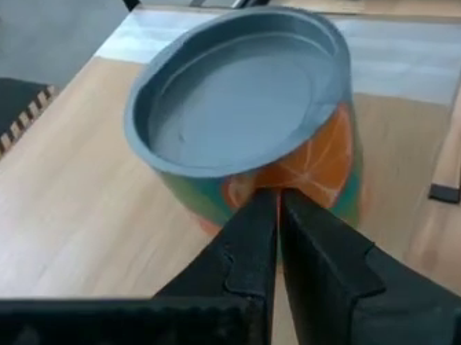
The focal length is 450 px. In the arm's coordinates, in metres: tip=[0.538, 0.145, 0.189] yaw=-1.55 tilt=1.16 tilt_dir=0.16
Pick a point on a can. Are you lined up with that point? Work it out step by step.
Can: at (240, 109)
Where the gripper would land, going straight down: (277, 207)
Error right in the image ≈ -0.006 m
Error up in the image ≈ 0.025 m
Image right, in the arm's axes = (cos(yaw), sin(yaw)) = (cos(-1.55), sin(-1.55)) = (0.021, -1.000)
Image up, in the arm's axes = (-sin(yaw), cos(yaw)) = (1.000, 0.021)
Move = error right * image right + error up * image up = -0.006 * (0.021, -1.000) + 0.025 * (1.000, 0.021) = (0.025, 0.007) m
Target = tip + move = (0.538, 0.145) + (0.025, 0.007) = (0.563, 0.152) m
Distance to move = sqrt(0.025^2 + 0.007^2) = 0.026 m
Lined up (within 0.02 m)? 0.026 >= 0.02, so no
